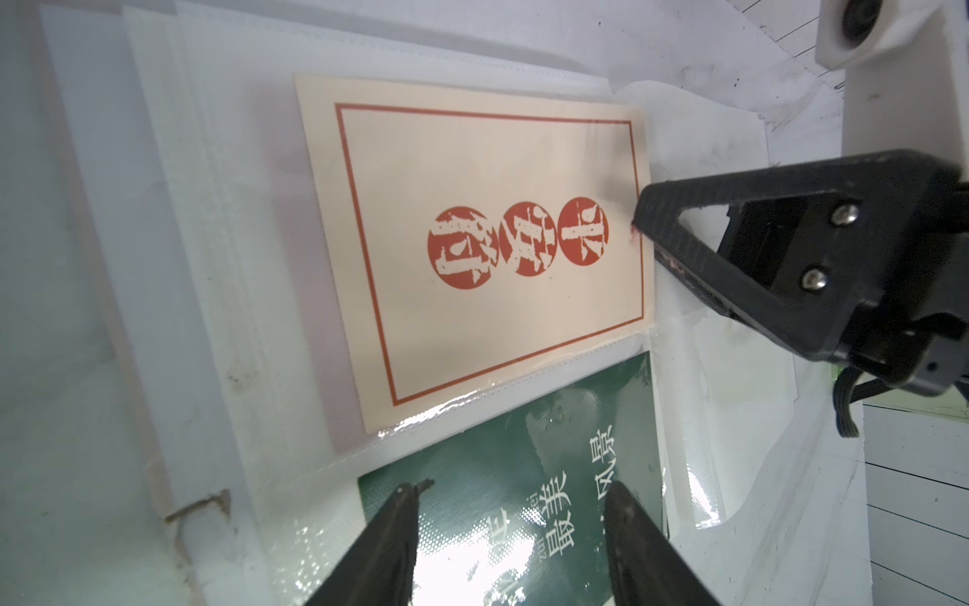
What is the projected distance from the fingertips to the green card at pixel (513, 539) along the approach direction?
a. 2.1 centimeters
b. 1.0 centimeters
a.
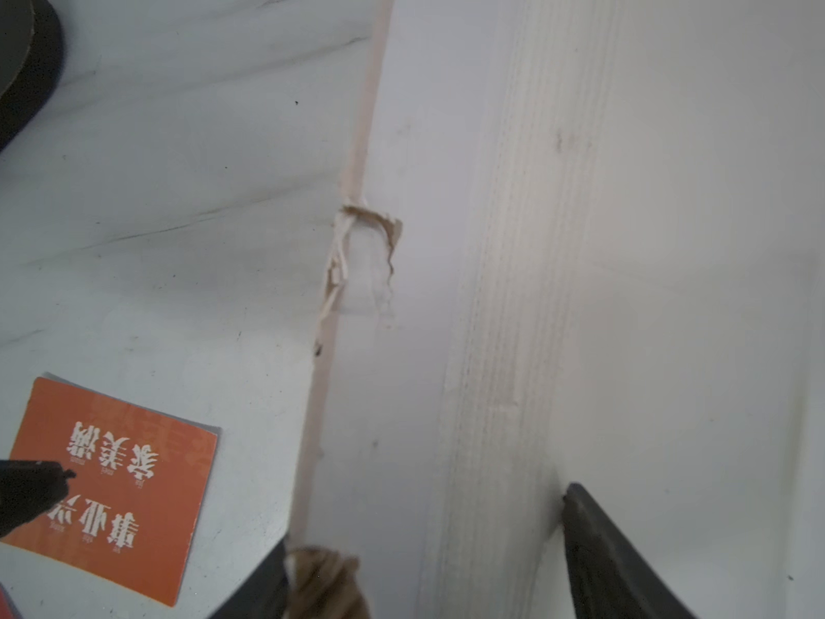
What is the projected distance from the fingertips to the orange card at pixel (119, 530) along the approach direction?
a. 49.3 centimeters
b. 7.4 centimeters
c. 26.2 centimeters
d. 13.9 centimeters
b.
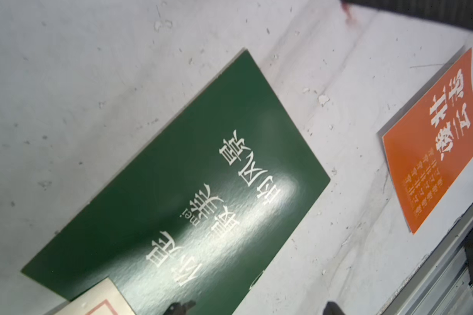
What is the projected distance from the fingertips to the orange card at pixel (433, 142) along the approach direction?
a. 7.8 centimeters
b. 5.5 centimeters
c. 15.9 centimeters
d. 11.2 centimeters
c.
